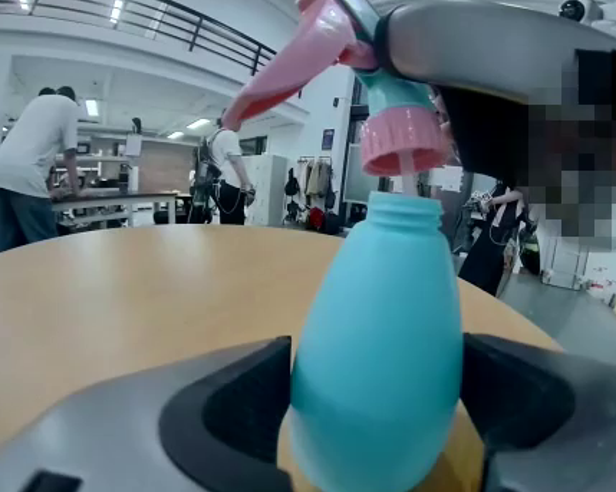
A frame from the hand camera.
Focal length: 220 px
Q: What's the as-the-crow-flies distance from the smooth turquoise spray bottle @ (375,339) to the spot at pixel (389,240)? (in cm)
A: Approx. 3.1 centimetres
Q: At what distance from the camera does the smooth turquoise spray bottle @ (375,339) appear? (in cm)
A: Approx. 6.0 centimetres
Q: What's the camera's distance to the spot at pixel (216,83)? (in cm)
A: Approx. 304.9 centimetres
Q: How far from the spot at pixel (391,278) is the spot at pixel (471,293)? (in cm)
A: Approx. 33.2 centimetres
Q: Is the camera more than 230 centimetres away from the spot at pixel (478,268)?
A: No
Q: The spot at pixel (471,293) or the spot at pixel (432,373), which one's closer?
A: The spot at pixel (432,373)
